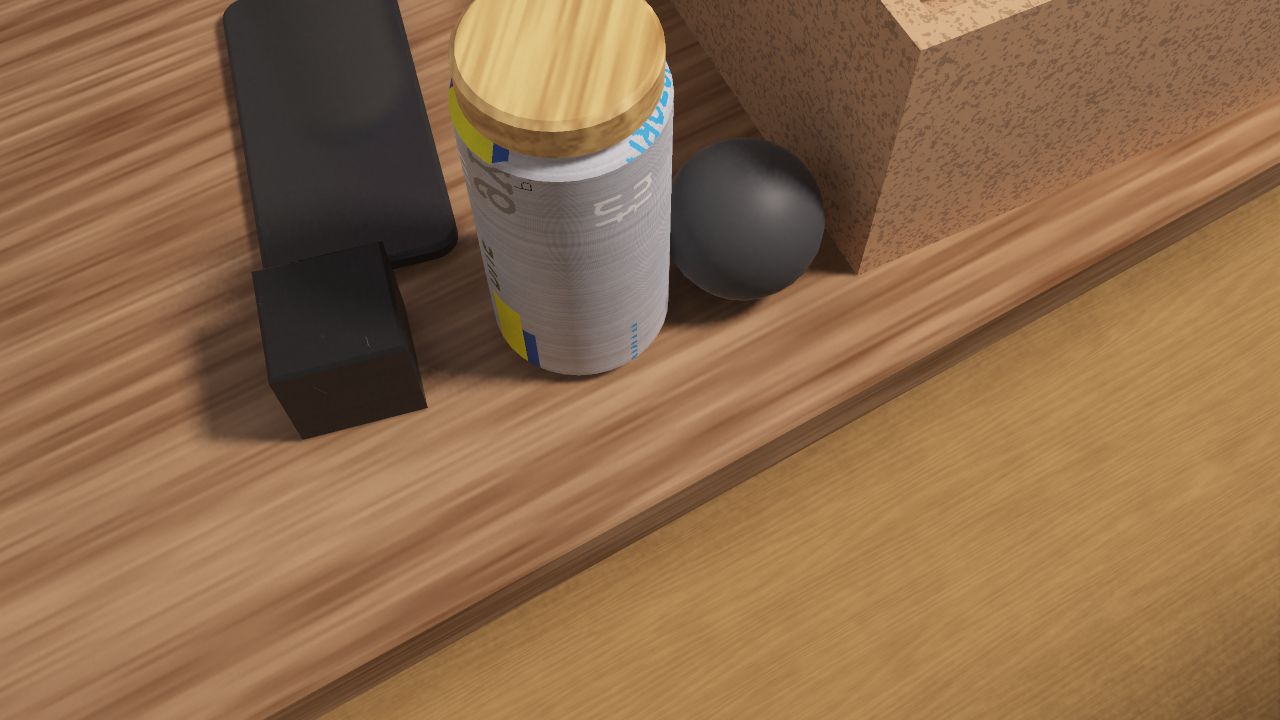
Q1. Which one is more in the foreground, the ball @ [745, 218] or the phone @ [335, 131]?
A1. The ball is closer to the camera.

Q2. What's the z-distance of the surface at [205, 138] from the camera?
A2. Estimated at 48.3 cm.

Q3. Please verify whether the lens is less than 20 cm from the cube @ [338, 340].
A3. nope

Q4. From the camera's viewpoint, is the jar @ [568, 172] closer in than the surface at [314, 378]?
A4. yep

